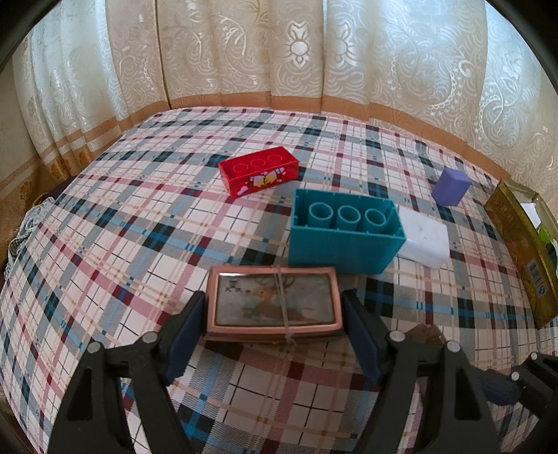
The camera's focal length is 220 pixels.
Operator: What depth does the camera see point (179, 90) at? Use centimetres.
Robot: I'd estimate 32.5 cm.
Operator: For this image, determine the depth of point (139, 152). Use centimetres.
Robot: 24.7 cm.
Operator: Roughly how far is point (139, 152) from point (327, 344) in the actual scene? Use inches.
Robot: That's roughly 12.7 in.
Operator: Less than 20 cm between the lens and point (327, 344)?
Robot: Yes.
